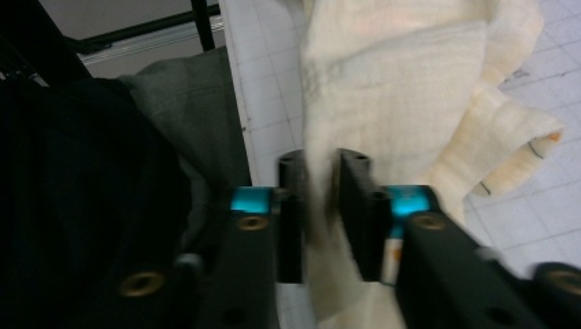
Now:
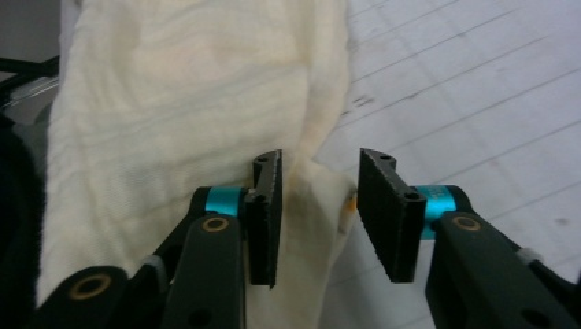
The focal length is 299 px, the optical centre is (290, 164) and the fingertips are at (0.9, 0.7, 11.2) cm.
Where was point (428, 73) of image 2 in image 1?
[574, 60]
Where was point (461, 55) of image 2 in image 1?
out of view
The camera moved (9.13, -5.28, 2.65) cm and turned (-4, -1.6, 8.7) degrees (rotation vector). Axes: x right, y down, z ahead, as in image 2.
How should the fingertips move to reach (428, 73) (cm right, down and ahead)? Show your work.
In image 1: (574, 60)
Lens distortion: small
With the camera's turn undone = (574, 60) rotated by (4, 1.6, -8.7) degrees = (578, -13)
Shift in x = 578 − 428 = 150 px
Pixels from centre = 578 − 290 = 288 px
Depth = (focal length × move right − pixels from centre × move ahead) / shift = (299 × 9.13 − 288 × 2.65) / 150 = (2729.87 − 763.2) / 150 = 1966.67 / 150 = 13.1 cm
Right of the camera = (x − centre x) × depth / focal length = (428 − 290) × 13.1 / 299 = 6.0 cm
Down from the camera = (y − centre y) × depth / focal length = (73 − 164) × 13.1 / 299 = -4.0 cm
Offset = (right, down, depth) − fingertips = (6.0, -4.0, 13.1) − (0.9, 0.7, 11.2) = (5.1, -4.7, 1.9) cm
Would closing now pinch that exact spot? no
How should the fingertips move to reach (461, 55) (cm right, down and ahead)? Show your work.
In image 1: out of view, so can't triangulate
Estimated depth ≈ 13.1 cm
Right of the camera = (x − centre x) × depth / focal length = (461 − 290) × 13.1 / 299 = 7.5 cm
Down from the camera = (y − centre y) × depth / focal length = (55 − 164) × 13.1 / 299 = -4.8 cm
Offset = (right, down, depth) − fingertips = (7.5, -4.8, 13.1) − (0.9, 0.7, 11.2) = (6.6, -5.5, 1.9) cm
Would closing now pinch that exact spot? no
